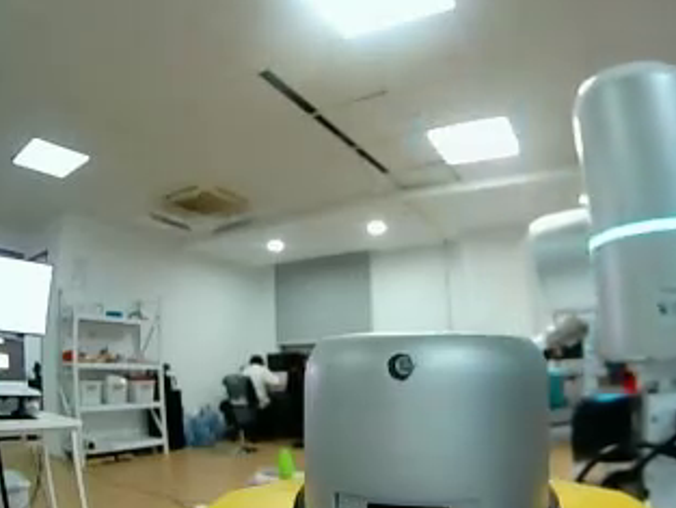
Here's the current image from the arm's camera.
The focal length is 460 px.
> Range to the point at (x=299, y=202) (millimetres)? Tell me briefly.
Seen from the camera, the point at (x=299, y=202) lies at a depth of 4631mm.
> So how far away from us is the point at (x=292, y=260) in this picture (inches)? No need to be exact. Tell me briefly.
The z-distance from the camera to the point at (x=292, y=260) is 237in.
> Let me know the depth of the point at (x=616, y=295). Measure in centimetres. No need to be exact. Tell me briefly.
The distance between the lens and the point at (x=616, y=295) is 22cm.
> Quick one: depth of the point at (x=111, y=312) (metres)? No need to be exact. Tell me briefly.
The camera sees the point at (x=111, y=312) at a depth of 4.54m.
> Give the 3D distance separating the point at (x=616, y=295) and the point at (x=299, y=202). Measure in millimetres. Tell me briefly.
From the point at (x=616, y=295) to the point at (x=299, y=202) it is 4475mm.
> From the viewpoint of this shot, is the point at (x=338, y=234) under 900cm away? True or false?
true
